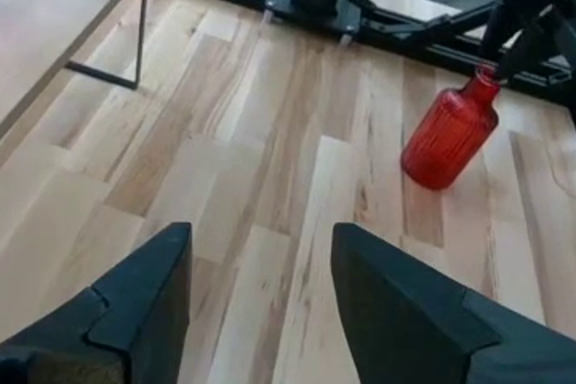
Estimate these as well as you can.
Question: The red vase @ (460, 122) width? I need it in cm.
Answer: approx. 5.6cm

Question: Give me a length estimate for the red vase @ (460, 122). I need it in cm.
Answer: approx. 12.3cm

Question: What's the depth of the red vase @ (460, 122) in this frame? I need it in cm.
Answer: approx. 47.6cm

